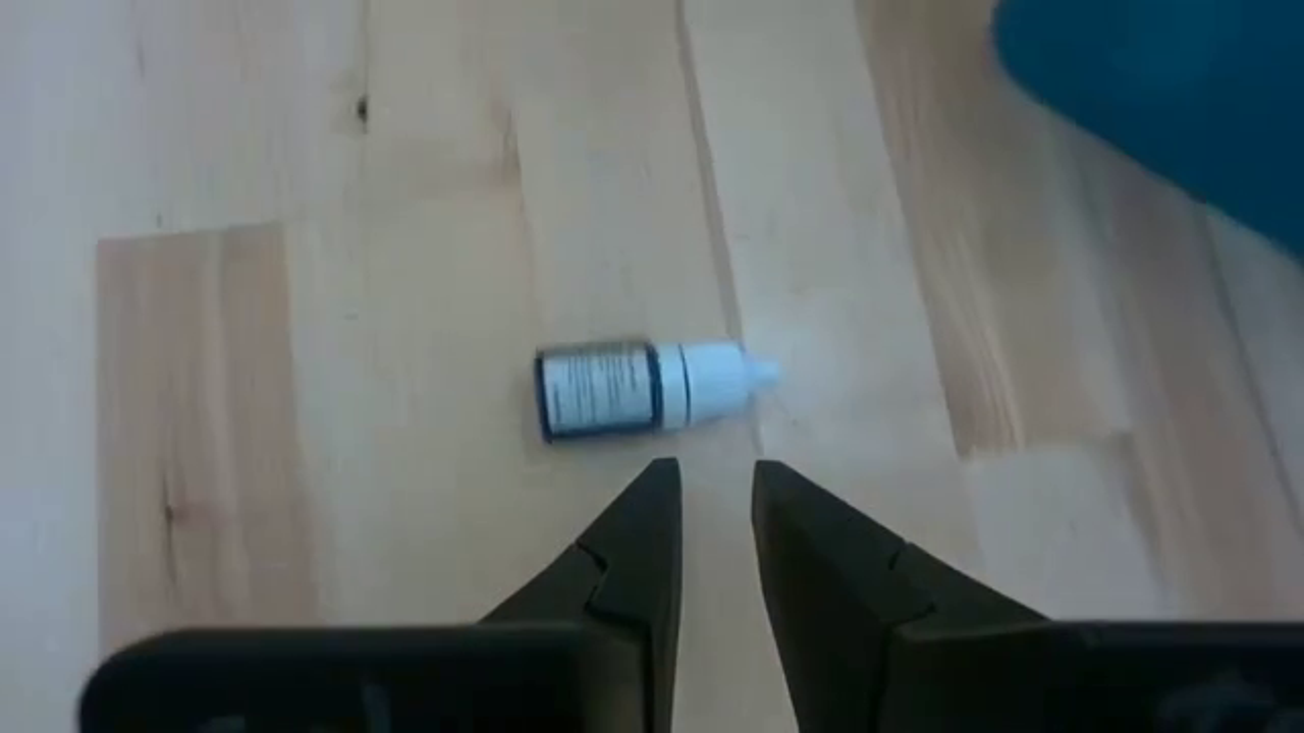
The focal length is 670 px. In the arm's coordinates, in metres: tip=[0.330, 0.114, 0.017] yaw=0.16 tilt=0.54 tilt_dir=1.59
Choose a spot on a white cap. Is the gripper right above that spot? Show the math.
White cap: pixel (714, 377)
Spot straight below the gripper: (690, 485)
Offset right in the image ≈ 0.005 m
Offset up in the image ≈ 0.023 m
Image right, in the arm's axes = (cos(yaw), sin(yaw)) = (cos(0.16), sin(0.16)) = (0.987, 0.159)
Image up, in the arm's axes = (-sin(yaw), cos(yaw)) = (-0.159, 0.987)
Move = offset right × image right + offset up × image up = 0.005 × (0.987, 0.159) + 0.023 × (-0.159, 0.987) = (0.001, 0.023) m
Target = tip + move = (0.330, 0.114) + (0.001, 0.023) = (0.331, 0.137) m
Distance to move = √(0.001² + 0.023²) = 0.023 m
Lined up (within 0.02 m)? 0.023 ≥ 0.02, so no
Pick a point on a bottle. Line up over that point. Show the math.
Bottle: pixel (618, 387)
Spot straight below the gripper: (690, 485)
Offset right in the image ≈ -0.016 m
Offset up in the image ≈ 0.020 m
Image right, in the arm's axes = (cos(yaw), sin(yaw)) = (cos(0.16), sin(0.16)) = (0.987, 0.159)
Image up, in the arm's axes = (-sin(yaw), cos(yaw)) = (-0.159, 0.987)
Move = offset right × image right + offset up × image up = -0.016 × (0.987, 0.159) + 0.020 × (-0.159, 0.987) = (-0.019, 0.017) m
Target = tip + move = (0.330, 0.114) + (-0.019, 0.017) = (0.311, 0.131) m
Distance to move = √((-0.019)² + 0.017²) = 0.025 m
Lined up before moving (within 0.02 m)? 0.025 ≥ 0.02, so no
